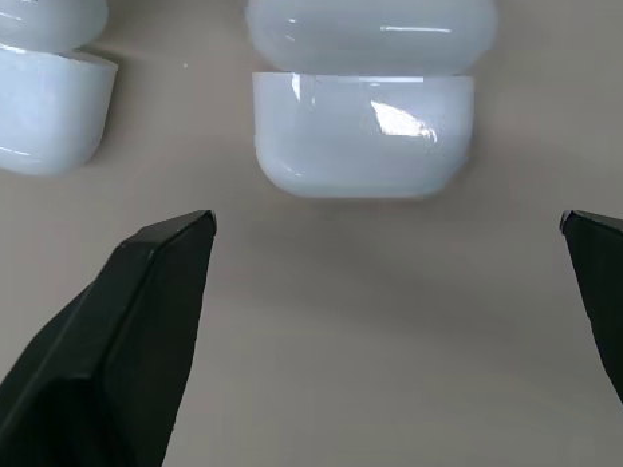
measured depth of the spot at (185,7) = 4.7 inches
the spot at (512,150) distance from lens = 5.0 inches
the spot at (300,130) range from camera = 4.6 inches
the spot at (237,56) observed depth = 4.8 inches
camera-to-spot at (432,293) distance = 5.2 inches
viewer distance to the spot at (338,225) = 5.1 inches
